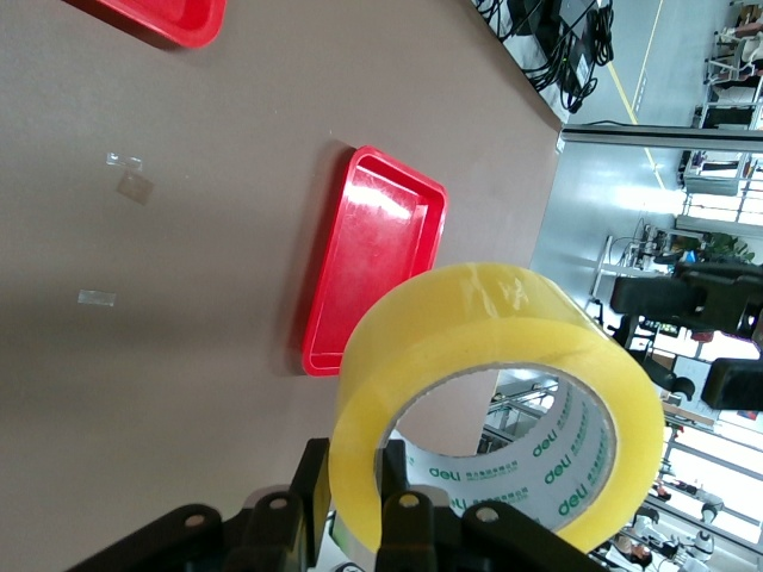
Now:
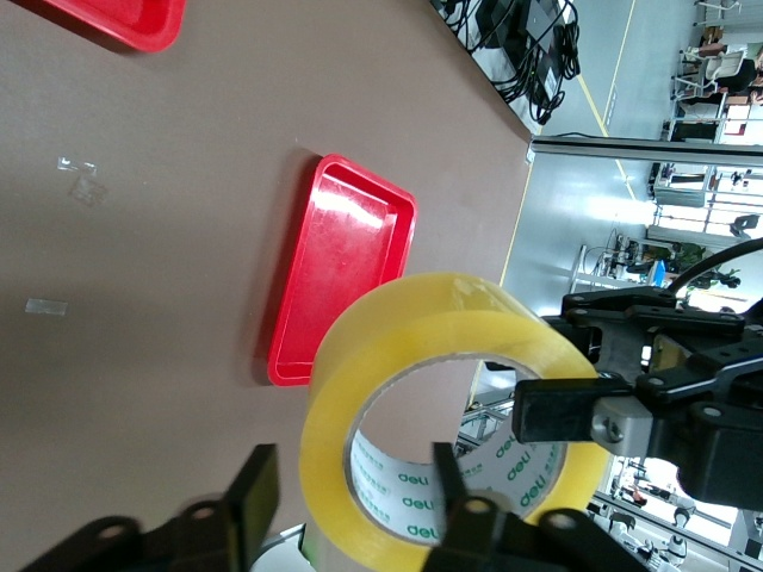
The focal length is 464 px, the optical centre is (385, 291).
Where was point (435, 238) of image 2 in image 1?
[464, 230]
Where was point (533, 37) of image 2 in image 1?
[566, 23]
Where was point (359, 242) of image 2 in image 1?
[390, 234]
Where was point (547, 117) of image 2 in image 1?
[578, 105]
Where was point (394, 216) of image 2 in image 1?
[424, 207]
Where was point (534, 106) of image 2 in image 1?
[565, 94]
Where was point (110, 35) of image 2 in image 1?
[156, 31]
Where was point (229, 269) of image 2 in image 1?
[265, 261]
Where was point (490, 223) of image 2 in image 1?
[519, 214]
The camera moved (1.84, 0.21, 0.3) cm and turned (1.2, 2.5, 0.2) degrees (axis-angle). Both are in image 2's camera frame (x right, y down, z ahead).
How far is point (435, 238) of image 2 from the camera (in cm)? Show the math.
Same point in image 1: (464, 230)
Lens distortion: small
Without the rotation = (464, 230) rotated by (-1.2, -2.5, -0.2) degrees = (443, 240)
Parallax in x = 443 - 435 = 8 px, too small to triangulate
Depth ~ 100.4 cm
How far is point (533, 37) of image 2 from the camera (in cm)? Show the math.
Same point in image 1: (566, 23)
Lens distortion: small
Without the rotation = (566, 23) rotated by (-1.2, -2.5, -0.2) degrees = (540, 39)
Parallax in x = 540 - 533 = 7 px, too small to triangulate
Depth ~ 99.9 cm
